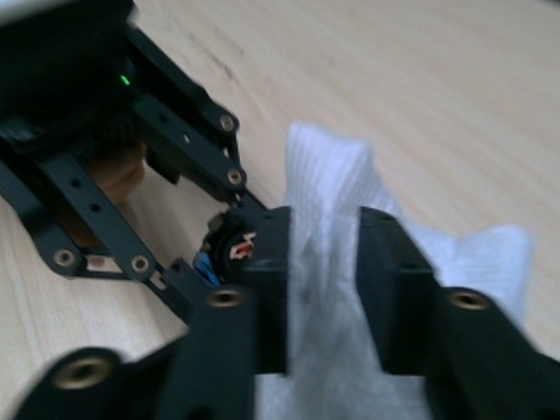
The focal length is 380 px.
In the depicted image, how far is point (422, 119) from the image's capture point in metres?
0.270

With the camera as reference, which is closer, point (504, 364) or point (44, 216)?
point (504, 364)

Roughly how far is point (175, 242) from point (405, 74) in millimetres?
225

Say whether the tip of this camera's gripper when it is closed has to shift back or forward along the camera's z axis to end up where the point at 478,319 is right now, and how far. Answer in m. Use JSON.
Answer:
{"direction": "back", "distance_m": 0.055}

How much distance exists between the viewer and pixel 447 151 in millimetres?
249

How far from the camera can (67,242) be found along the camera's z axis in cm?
12.0

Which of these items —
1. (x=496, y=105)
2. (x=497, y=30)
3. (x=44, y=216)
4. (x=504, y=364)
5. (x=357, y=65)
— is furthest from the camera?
(x=497, y=30)

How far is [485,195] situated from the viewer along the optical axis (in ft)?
0.737

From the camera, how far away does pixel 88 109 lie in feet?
0.425

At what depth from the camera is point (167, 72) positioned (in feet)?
0.471

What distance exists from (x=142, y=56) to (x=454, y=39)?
0.994 feet

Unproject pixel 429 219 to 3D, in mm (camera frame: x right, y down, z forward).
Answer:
(85, 5, 215)

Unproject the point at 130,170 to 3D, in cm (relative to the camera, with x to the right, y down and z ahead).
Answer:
(-6.8, -1.8, 17.5)

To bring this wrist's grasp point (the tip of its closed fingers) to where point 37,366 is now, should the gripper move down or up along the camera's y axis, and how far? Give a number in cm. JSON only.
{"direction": "down", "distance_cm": 6.4}

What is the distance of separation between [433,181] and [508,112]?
9.7 cm

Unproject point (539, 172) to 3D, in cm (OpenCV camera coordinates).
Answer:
(16.4, -2.4, 23.5)

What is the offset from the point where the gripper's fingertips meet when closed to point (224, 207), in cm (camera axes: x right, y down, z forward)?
(-4.3, -0.8, 11.3)

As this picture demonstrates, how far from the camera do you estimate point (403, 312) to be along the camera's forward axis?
0.225 feet

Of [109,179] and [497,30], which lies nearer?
[109,179]

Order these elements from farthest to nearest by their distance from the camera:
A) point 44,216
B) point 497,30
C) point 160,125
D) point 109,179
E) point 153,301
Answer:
point 497,30 → point 153,301 → point 109,179 → point 160,125 → point 44,216

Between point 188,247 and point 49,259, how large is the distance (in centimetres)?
9.3

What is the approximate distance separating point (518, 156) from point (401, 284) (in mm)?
227

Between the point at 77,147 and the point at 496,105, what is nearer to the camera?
the point at 77,147

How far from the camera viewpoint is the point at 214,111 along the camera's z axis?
5.91 inches

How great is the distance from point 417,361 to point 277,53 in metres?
0.312

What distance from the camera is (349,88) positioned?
0.975 ft

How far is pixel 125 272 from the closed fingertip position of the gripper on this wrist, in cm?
6.5
